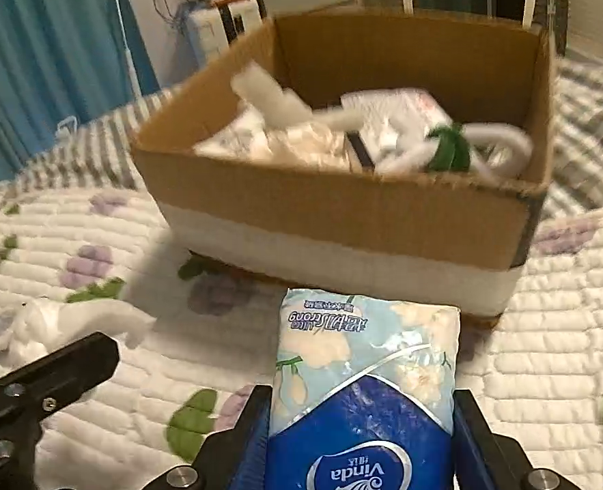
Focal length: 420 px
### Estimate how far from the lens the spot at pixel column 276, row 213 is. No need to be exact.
~20cm

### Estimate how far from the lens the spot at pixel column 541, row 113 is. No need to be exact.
~20cm

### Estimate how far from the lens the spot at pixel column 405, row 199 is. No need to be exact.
~17cm

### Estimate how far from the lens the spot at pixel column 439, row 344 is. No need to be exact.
~11cm

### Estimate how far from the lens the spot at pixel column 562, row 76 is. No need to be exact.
~33cm

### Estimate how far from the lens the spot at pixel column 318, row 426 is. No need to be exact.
~10cm

